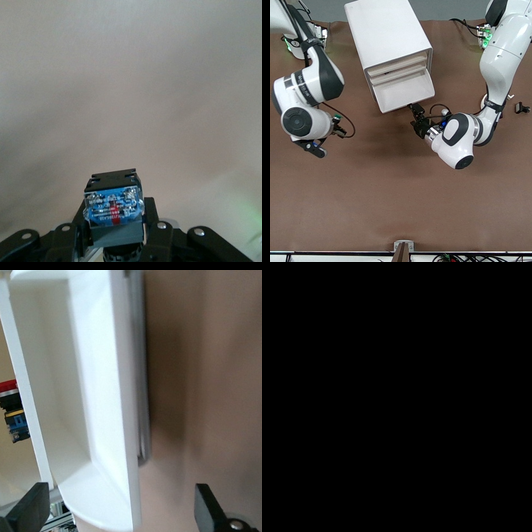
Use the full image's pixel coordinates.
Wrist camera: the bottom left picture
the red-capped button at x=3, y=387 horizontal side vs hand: left
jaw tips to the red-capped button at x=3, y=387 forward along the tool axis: 5.5 in
